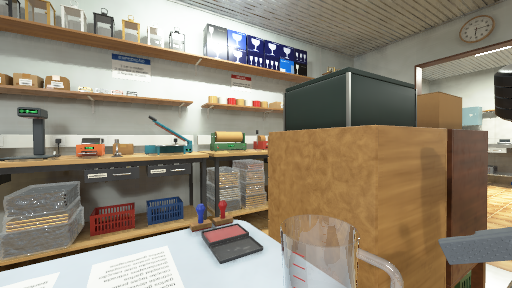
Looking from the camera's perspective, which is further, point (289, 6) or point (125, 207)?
point (289, 6)

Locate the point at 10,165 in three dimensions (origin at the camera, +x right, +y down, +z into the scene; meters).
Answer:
(-1.512, 0.132, 1.270)

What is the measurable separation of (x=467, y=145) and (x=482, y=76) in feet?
20.32

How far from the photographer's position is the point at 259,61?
2.66 meters

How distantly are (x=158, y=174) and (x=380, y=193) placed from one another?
1.65m

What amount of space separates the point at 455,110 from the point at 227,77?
2271 mm

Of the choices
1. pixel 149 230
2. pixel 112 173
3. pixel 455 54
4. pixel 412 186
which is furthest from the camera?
pixel 455 54

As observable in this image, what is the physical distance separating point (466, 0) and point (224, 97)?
2985mm

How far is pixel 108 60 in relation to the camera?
201.7 cm

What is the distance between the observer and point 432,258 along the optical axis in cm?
60.8

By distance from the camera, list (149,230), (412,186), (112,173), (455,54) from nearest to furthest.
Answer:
(412,186), (112,173), (149,230), (455,54)

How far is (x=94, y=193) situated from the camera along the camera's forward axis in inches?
77.69

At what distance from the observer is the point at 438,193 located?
0.62 metres

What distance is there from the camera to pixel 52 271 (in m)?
0.42

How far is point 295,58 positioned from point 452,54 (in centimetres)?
204.2

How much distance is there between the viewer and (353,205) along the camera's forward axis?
0.50 meters

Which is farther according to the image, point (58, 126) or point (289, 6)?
point (289, 6)

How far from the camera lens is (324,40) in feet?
10.76

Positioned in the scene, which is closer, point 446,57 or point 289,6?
point 289,6

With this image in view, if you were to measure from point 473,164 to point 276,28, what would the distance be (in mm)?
2792

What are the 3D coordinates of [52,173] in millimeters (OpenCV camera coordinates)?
(-1798, 261, 1822)

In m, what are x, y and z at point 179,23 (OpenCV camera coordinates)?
(-0.870, -1.370, 2.345)

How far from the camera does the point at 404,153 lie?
1.698ft
